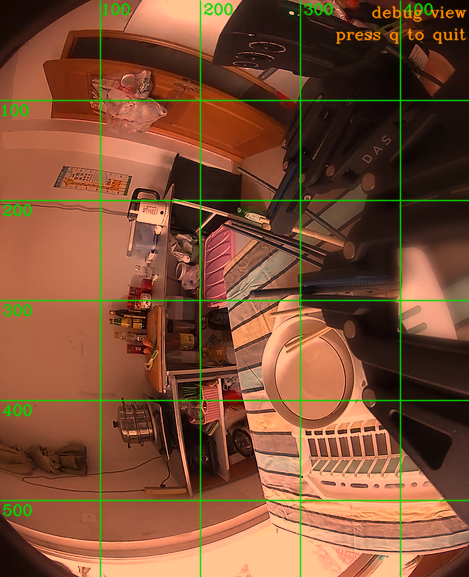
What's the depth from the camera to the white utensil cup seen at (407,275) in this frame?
19.8 centimeters
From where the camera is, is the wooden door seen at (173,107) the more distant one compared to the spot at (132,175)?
no
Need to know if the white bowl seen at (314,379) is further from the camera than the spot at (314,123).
yes
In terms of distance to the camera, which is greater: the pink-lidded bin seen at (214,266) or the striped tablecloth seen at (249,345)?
the pink-lidded bin
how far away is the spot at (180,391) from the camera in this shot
108.6 centimeters
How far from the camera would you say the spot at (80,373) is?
104.9 centimeters
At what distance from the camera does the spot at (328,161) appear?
10.6 centimeters
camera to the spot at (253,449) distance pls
118.5 centimeters
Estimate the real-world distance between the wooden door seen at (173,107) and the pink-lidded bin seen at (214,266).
124.8 centimeters
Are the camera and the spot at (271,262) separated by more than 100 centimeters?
no
